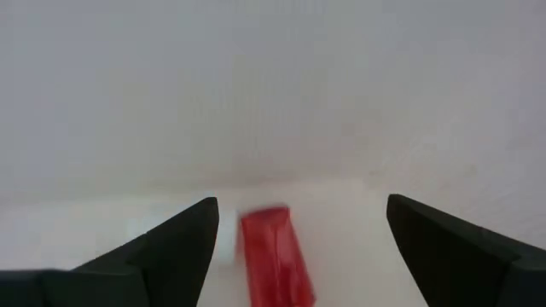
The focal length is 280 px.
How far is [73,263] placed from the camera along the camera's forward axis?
19.3 centimetres

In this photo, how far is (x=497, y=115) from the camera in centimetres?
27.3

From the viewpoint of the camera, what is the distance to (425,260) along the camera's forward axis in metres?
0.08

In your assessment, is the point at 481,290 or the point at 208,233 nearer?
the point at 481,290

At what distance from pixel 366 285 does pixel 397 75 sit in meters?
0.21

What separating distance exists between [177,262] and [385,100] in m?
0.26

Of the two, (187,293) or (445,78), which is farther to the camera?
(445,78)

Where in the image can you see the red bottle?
(273, 254)

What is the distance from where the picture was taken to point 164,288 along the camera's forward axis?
0.07 m

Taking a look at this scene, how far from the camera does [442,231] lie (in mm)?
76

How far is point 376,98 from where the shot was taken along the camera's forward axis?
0.896 feet

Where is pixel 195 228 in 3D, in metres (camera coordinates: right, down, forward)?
(-0.024, 0.022, 0.084)

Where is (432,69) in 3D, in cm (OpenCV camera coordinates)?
(17.1, -9.4, 29.7)

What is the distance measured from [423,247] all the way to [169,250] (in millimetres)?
74

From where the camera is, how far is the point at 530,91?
0.29 meters

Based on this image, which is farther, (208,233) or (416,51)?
(416,51)

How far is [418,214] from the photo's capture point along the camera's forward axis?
3.41 inches

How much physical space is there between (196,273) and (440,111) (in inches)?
11.00
